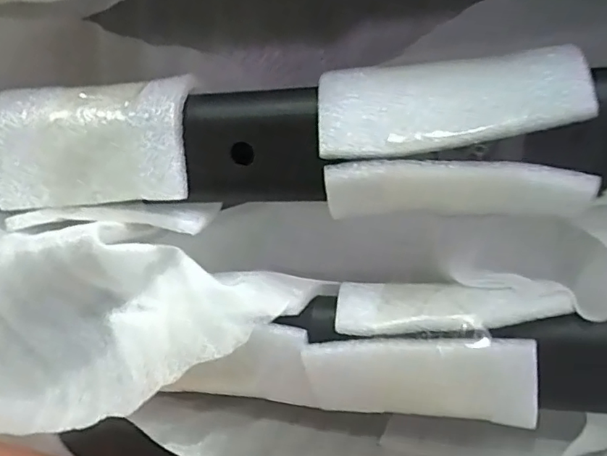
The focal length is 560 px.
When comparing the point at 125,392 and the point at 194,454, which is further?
the point at 194,454

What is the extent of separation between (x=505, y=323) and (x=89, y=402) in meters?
0.15

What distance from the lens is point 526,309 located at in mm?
180

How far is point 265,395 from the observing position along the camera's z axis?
22.7 cm

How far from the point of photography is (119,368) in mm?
218

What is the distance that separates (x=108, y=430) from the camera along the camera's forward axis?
290 mm

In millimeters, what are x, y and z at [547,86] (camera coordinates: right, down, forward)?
(68, -40, 155)

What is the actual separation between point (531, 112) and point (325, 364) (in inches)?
4.17

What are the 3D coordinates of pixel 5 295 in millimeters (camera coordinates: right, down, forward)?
(-113, 26, 216)

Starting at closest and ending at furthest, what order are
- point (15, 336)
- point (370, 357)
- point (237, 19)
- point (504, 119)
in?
point (504, 119) → point (370, 357) → point (15, 336) → point (237, 19)

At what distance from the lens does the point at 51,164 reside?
0.672 feet

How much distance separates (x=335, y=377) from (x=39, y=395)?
0.12 metres

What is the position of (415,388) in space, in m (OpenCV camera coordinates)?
(0.040, 0.057, 0.199)

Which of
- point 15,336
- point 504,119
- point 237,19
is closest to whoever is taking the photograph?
point 504,119

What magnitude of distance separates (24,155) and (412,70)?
141 millimetres

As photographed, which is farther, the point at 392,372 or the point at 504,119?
the point at 392,372

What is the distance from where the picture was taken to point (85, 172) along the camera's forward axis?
0.664 feet

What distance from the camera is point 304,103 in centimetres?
18.4

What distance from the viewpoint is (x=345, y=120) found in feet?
0.55

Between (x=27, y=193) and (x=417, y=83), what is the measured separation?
0.479ft

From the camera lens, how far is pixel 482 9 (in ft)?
0.64

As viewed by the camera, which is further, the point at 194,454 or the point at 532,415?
the point at 194,454

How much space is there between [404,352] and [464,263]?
4.2cm
